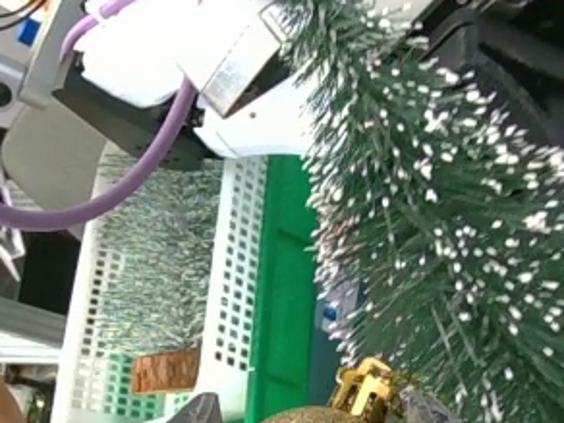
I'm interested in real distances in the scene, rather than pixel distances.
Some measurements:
The direct distance between the point at (445,298) and the point at (464,169) works out to 2.6 cm.
From where the picture was taken, the point at (402,132) is about 15.4 cm away.
Compared with the point at (331,211), the point at (99,308) is farther from the lens by 59.2 cm.
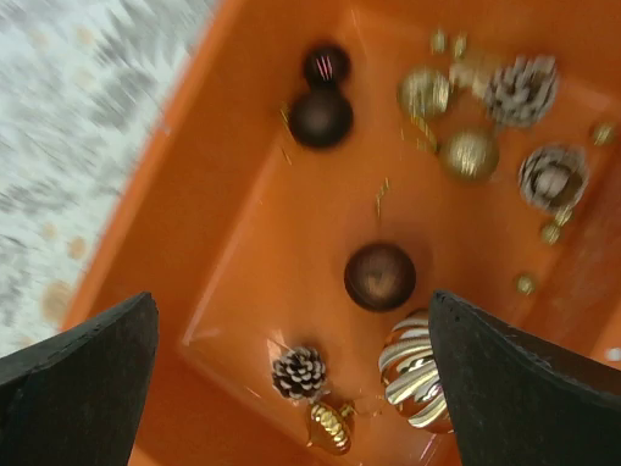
The direct distance between the point at (349,145) and the point at (4,406) works out to 32.3 cm.
From where the picture was taken, the point at (581,365) is about 8.8 cm away.
Compared with the point at (4,406), the point at (613,301) is farther from the lens by 15.4 cm.
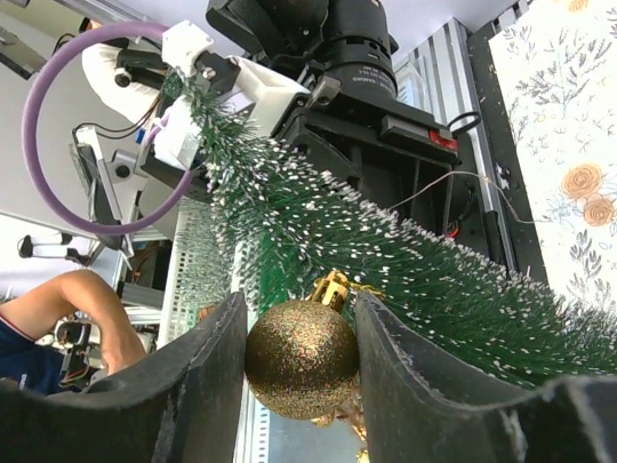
The direct distance between the point at (509,280) and the point at (179,254) works out to 62.4 cm.
From where the picture was taken, the point at (509,280) is about 21.4 cm away.
